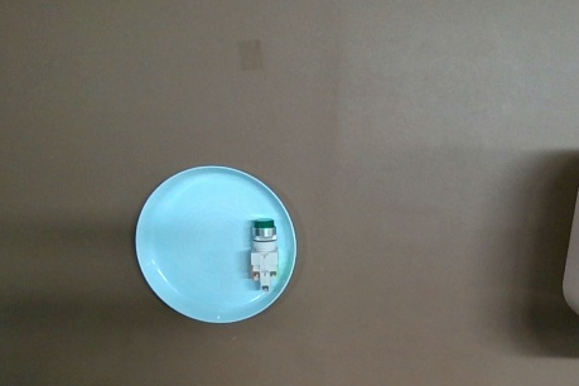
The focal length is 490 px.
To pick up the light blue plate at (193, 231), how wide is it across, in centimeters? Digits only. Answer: 19
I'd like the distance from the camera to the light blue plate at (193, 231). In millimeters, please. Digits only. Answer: 574
